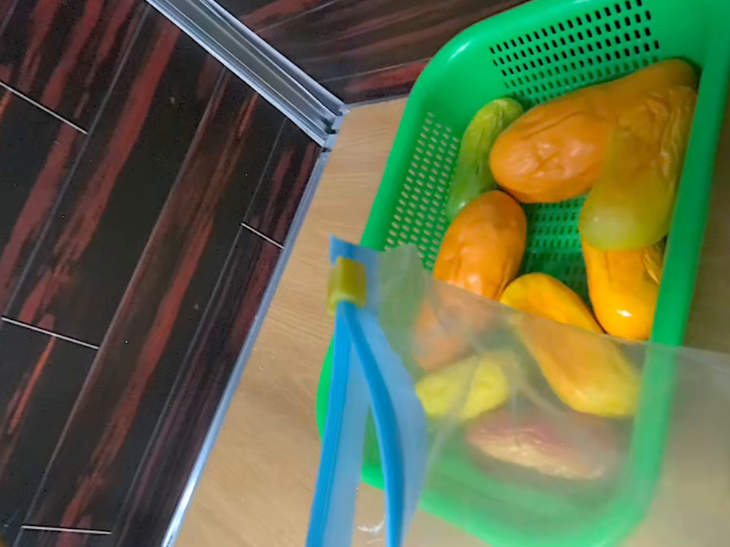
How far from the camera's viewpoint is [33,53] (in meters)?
0.601

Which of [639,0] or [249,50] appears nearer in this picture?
[639,0]

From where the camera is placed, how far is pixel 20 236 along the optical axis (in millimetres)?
612

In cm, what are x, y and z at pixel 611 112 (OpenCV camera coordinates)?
(17.7, -10.6, 36.7)

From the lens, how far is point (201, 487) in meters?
0.666

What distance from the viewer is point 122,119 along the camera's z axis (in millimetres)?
667

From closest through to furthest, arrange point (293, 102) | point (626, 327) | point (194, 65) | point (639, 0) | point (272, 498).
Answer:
point (626, 327) < point (639, 0) < point (272, 498) < point (194, 65) < point (293, 102)

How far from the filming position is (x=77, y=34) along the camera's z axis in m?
0.626

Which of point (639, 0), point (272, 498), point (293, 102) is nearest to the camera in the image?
point (639, 0)

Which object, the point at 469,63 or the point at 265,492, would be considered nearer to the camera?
the point at 469,63

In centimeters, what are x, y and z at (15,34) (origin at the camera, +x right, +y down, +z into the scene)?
(-38.8, -24.6, 59.0)

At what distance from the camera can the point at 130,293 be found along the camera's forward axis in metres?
0.697

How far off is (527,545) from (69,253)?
620mm

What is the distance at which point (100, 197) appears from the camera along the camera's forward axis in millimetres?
660

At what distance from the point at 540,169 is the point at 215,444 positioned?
531mm

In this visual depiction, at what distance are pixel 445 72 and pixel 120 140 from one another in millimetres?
435

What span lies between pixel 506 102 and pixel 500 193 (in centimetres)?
8.9

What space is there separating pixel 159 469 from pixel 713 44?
78.9 centimetres

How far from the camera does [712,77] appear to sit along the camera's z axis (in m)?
0.298

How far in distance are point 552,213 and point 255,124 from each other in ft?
1.651

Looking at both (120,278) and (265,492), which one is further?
(120,278)

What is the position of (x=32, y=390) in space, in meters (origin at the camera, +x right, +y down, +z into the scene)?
(-0.416, 0.139, 0.638)

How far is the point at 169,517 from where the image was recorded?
2.520ft
